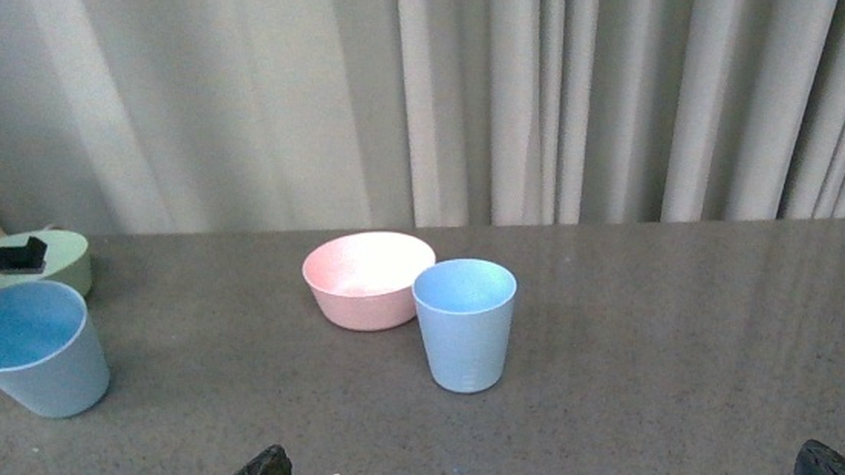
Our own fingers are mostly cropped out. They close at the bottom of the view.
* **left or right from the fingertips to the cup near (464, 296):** left
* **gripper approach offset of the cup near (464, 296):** 35.8 centimeters
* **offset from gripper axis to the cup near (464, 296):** left 3.0 centimeters and down 15.7 centimeters
